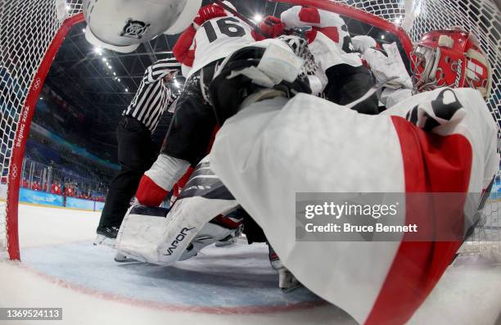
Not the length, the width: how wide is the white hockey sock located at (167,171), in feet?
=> about 0.5 ft
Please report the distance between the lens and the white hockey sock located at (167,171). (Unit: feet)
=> about 4.7 ft
